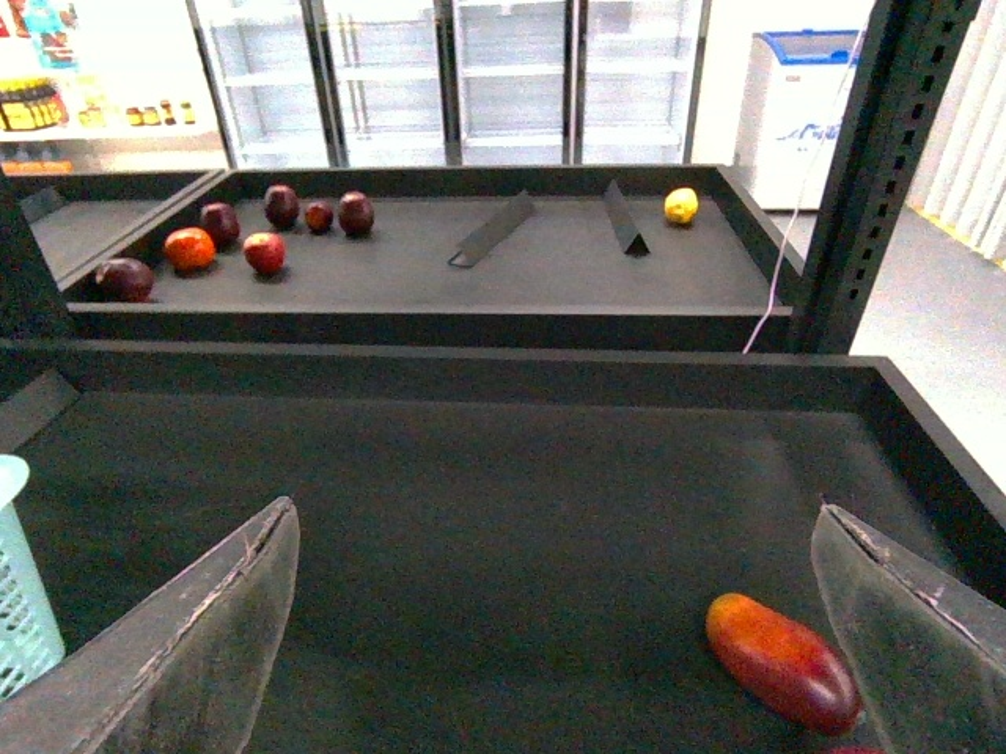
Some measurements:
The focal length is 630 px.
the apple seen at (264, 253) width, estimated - 71 mm.
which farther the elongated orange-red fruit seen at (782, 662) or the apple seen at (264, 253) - The apple.
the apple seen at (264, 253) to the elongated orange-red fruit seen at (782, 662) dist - 1017 mm.
